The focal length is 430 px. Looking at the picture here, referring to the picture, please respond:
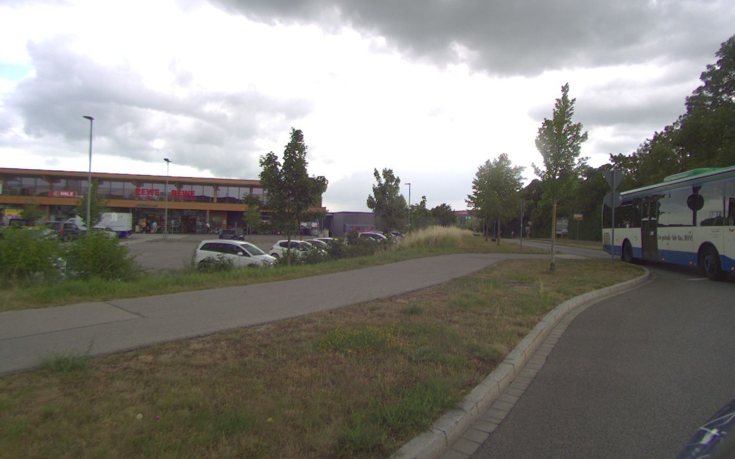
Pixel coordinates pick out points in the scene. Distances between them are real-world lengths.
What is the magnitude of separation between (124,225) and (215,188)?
2179cm

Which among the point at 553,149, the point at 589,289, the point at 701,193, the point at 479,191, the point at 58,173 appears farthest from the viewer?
the point at 58,173

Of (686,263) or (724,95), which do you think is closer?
(686,263)

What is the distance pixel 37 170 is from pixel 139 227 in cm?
1598

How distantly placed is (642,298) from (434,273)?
4.73m

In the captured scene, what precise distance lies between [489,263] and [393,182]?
1892cm

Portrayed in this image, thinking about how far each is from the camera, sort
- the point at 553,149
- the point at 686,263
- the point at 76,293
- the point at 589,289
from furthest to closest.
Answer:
the point at 686,263
the point at 553,149
the point at 589,289
the point at 76,293

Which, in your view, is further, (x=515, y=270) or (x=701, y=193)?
(x=701, y=193)

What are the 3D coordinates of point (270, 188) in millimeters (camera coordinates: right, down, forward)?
(-3783, -1543, 16871)

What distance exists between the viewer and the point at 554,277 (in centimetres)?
1123

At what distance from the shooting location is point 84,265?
32.0 feet

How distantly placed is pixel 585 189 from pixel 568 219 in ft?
39.1

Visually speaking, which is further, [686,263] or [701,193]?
[701,193]

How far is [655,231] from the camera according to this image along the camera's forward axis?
617 inches

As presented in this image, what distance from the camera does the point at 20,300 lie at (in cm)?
674

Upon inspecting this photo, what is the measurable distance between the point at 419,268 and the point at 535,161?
15.0 ft

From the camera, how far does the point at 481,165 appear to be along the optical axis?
35.6 m

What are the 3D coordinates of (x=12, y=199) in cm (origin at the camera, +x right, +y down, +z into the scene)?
(-4469, -366, 5419)

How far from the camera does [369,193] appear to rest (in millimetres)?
33502

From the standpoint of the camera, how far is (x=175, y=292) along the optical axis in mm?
7946

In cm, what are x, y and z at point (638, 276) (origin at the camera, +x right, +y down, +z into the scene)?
(707, 118, 1134)

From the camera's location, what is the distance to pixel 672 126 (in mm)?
53370

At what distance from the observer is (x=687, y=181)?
13526 millimetres
